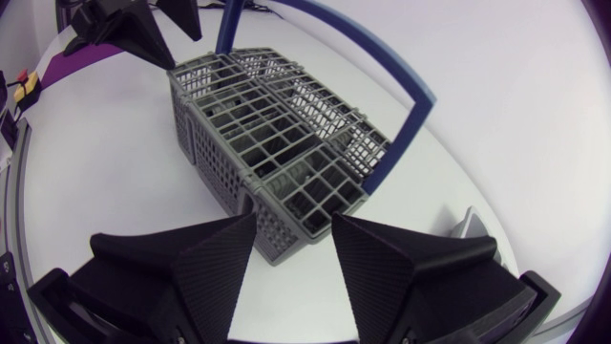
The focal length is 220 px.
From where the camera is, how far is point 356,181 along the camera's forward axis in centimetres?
16.6

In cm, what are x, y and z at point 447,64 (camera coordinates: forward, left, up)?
(42.2, -39.0, 25.0)

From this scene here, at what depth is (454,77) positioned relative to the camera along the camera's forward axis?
422 millimetres

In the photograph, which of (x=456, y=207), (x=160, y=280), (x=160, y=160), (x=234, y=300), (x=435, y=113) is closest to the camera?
(x=160, y=280)

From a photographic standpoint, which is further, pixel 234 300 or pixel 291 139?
pixel 291 139

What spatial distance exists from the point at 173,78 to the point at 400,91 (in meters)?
0.586

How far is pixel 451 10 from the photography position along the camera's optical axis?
33.9 cm

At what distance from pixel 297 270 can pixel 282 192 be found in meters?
0.128

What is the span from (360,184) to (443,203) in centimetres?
33.0

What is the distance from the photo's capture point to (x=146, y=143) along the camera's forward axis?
25.7 centimetres

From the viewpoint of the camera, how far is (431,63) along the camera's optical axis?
0.454 m

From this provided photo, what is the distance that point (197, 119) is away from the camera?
16.6 cm

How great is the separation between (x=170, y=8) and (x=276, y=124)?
191mm

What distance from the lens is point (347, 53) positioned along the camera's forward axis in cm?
63.8

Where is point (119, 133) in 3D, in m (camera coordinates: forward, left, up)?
(0.250, 0.272, 0.043)

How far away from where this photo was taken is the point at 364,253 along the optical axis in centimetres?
8.2

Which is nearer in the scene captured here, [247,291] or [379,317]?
[379,317]

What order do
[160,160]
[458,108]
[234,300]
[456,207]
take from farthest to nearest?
[458,108]
[456,207]
[160,160]
[234,300]

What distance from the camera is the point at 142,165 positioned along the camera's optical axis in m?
0.237

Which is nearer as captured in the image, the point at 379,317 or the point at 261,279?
the point at 379,317

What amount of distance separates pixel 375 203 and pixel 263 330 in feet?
0.785

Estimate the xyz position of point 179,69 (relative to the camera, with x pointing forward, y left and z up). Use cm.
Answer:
(18.7, 12.2, 9.5)

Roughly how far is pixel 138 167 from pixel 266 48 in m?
0.233
